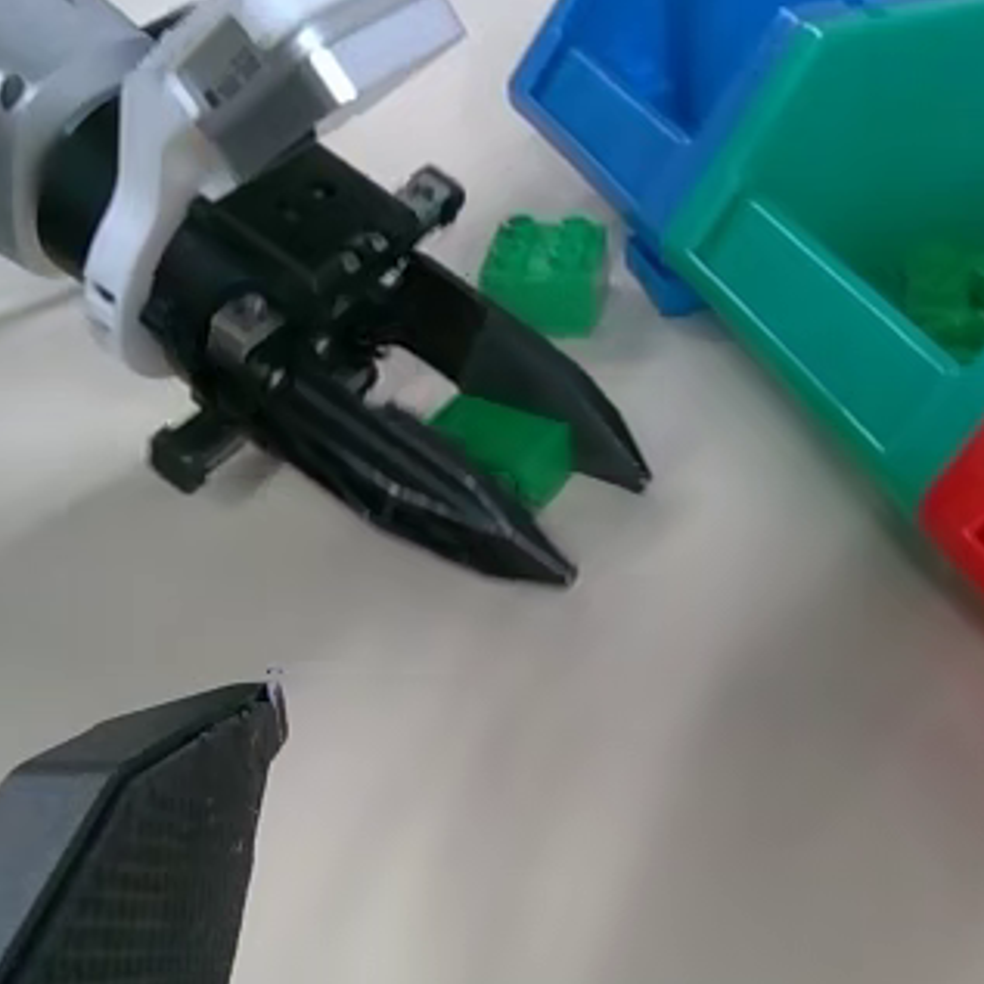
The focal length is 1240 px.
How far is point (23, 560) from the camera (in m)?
0.287
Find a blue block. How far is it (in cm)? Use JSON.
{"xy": [681, 4], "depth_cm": 39.7}
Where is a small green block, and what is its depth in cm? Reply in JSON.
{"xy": [523, 451], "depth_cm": 28.7}
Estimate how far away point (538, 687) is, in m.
0.259
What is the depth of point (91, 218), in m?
0.266
